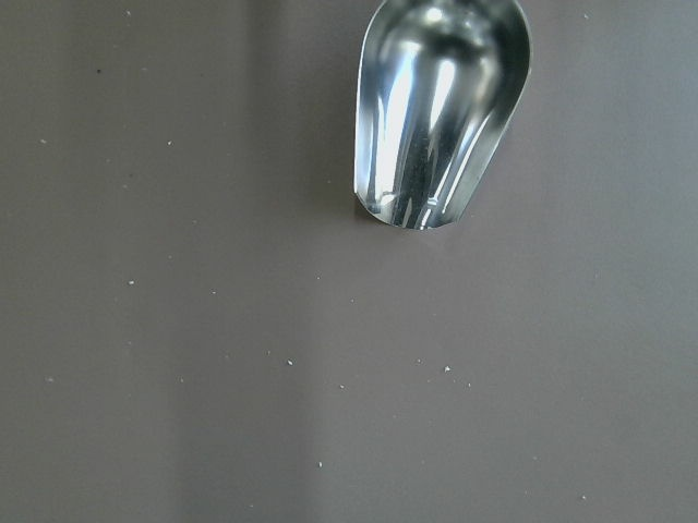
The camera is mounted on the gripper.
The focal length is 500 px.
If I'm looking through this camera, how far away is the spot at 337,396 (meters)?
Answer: about 0.325 meters
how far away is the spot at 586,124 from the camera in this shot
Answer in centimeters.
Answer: about 31.9 centimeters
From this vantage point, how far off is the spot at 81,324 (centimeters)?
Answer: about 33.2 centimeters
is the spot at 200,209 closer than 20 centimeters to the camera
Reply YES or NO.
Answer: NO
